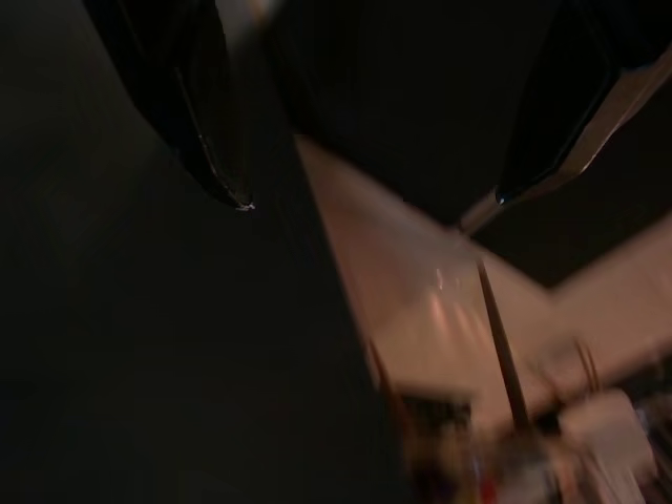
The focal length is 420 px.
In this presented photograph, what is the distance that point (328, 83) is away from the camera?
815mm

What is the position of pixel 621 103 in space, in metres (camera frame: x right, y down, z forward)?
(0.049, -0.027, 0.071)

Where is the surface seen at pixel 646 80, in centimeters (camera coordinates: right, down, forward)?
(5.0, -2.9, 6.7)

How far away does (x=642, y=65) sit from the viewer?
6.4cm

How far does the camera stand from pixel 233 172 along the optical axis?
9.4cm

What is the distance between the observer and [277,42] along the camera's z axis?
791 mm

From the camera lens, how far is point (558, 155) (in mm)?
82

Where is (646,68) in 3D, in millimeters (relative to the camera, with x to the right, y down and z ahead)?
(49, -30, 65)

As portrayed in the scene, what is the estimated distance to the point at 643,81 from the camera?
0.219ft

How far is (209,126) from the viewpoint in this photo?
80 millimetres

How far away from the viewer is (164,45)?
0.215 feet

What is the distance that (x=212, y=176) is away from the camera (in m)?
0.088
